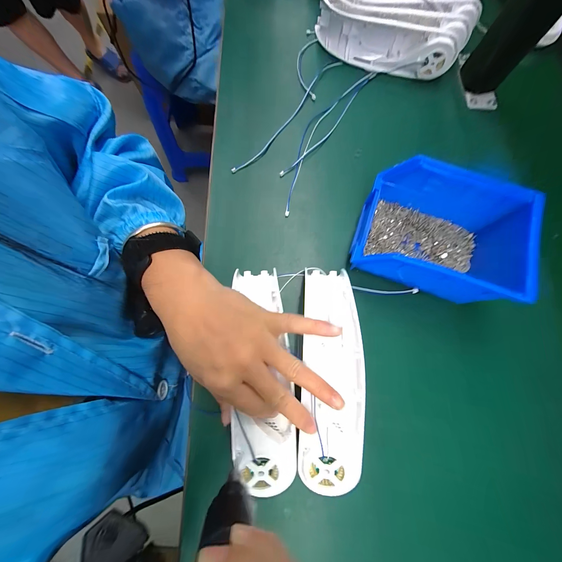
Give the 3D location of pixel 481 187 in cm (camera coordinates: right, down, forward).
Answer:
(18.8, -8.7, 22.3)

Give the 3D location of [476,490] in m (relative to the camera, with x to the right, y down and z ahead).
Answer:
(0.305, 0.327, 0.374)

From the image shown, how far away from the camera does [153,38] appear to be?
0.565 metres

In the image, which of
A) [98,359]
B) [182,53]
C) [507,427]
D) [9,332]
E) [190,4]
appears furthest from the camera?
[182,53]

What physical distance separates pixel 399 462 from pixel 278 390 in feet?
1.381

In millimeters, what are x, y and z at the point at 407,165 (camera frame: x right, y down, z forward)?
(122, -111, 230)

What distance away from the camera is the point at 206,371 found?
6.50 inches

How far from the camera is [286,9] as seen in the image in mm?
367

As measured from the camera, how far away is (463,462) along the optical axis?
40.4cm

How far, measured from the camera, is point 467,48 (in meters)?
0.347

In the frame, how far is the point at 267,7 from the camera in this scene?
0.377 metres

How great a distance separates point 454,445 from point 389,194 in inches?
18.03

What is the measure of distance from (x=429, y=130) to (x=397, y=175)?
19.6cm

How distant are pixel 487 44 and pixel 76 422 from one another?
0.578 m

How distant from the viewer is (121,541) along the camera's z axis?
0.476 feet

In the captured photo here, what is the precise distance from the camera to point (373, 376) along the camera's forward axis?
1.799 feet

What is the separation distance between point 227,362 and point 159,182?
0.172m

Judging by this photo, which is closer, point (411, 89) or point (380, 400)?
point (411, 89)

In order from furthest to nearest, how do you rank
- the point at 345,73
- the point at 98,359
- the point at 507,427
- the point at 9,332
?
the point at 507,427 > the point at 345,73 > the point at 98,359 > the point at 9,332

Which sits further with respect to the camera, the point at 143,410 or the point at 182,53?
the point at 182,53

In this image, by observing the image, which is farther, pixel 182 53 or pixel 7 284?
pixel 182 53

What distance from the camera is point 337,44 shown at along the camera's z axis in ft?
1.139

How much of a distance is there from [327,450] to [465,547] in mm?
345
